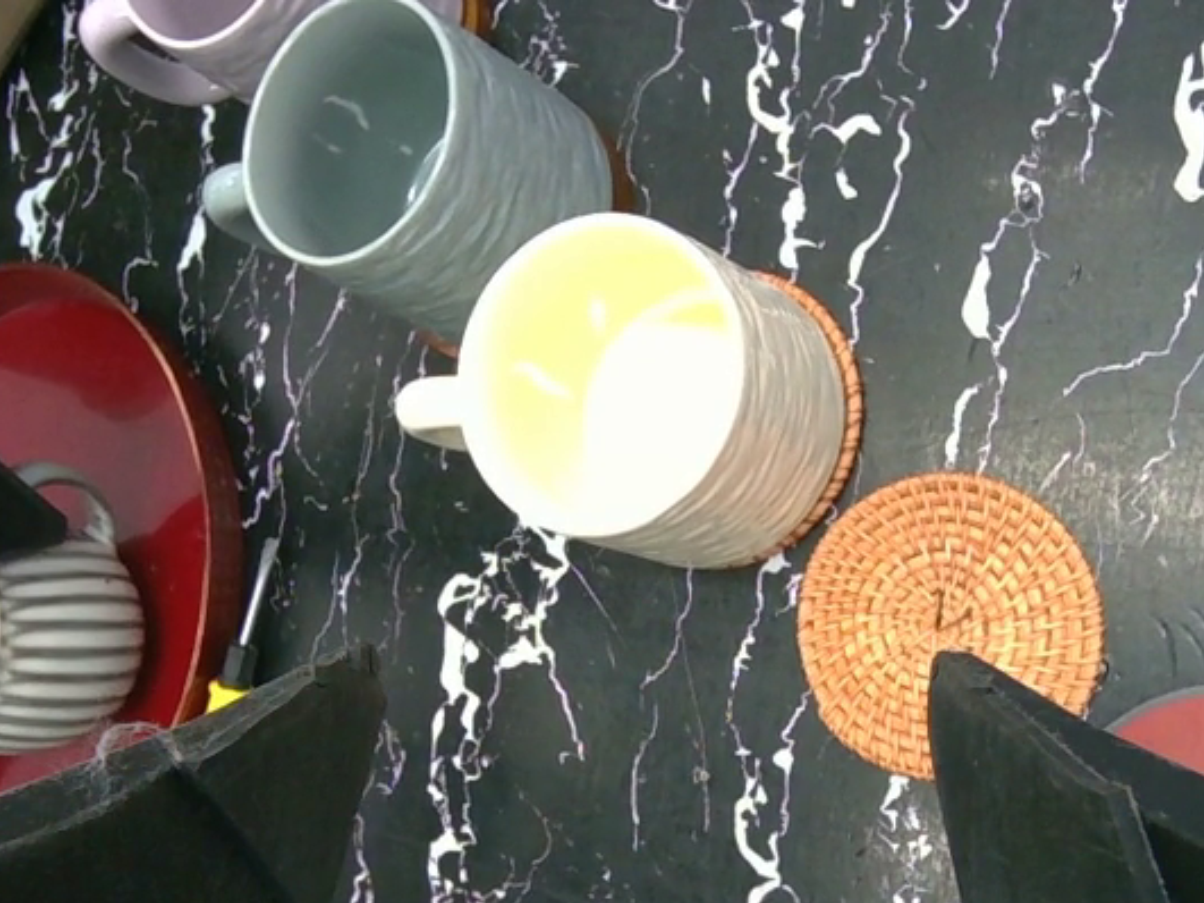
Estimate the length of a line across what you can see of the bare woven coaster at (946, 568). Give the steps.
Physical size ≈ 9.6 cm
Opposite edges: (805, 675), (1082, 558)
Size in the image = √((1082 - 805)² + (675 - 558)²) = 301 px
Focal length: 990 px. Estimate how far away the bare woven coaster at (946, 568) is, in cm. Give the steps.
Distance from the camera = focal length · physical size / size in the image = 990 · 9.6 / 301 = 31.6 cm
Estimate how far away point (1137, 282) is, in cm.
30.4
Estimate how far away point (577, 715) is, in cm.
37.3
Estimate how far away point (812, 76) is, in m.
0.35
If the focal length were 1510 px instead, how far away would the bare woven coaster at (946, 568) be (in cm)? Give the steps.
Distance from the camera = focal length · physical size / size in the image = 1510 · 9.6 / 301 = 48.2 cm
